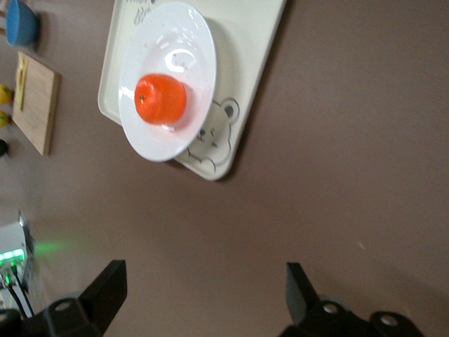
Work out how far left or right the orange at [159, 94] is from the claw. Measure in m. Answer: 0.078m left
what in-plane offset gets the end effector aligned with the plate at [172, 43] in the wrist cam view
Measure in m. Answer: 0.069m left, then 0.222m up
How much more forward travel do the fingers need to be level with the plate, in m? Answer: 0.278m
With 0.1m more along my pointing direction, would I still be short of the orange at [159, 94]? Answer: yes
